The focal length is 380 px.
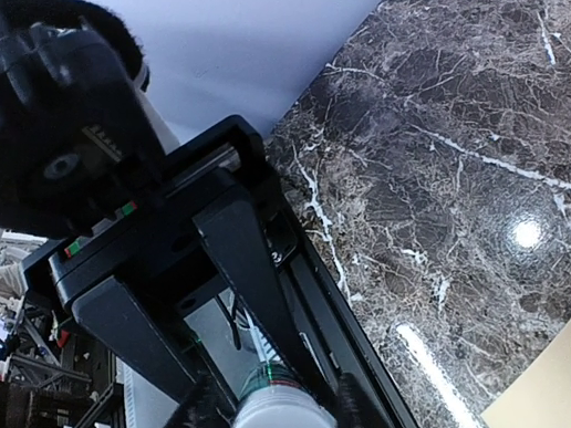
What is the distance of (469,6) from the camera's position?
0.402m

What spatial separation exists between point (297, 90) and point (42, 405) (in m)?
2.637

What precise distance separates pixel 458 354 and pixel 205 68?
0.547 metres

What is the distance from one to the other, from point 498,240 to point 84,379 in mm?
3654

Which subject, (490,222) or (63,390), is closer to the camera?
(490,222)

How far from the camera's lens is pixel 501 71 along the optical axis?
33.5 cm

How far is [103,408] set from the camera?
637 millimetres

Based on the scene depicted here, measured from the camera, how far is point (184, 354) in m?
0.106

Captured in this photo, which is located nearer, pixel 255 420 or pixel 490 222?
pixel 255 420

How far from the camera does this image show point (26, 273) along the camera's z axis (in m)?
0.109

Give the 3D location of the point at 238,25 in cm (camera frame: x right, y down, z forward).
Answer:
(-7.5, -30.5, 56.1)

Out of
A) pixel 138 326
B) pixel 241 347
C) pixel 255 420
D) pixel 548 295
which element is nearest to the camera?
pixel 255 420

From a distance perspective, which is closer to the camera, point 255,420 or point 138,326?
point 255,420

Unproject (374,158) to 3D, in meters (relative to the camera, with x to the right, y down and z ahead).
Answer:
(0.103, -0.064, 0.429)

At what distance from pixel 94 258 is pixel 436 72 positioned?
0.424 m

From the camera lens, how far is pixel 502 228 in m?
0.281

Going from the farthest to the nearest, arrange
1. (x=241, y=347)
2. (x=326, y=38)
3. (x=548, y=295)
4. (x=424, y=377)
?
(x=326, y=38), (x=241, y=347), (x=424, y=377), (x=548, y=295)

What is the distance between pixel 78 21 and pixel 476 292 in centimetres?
31.0

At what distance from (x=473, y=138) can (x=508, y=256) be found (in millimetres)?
127

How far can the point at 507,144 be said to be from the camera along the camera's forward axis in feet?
1.000

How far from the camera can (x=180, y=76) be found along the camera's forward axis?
583 millimetres

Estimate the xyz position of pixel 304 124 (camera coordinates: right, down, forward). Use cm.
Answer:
(3.0, -13.8, 57.5)

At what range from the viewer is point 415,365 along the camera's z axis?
28.9 centimetres
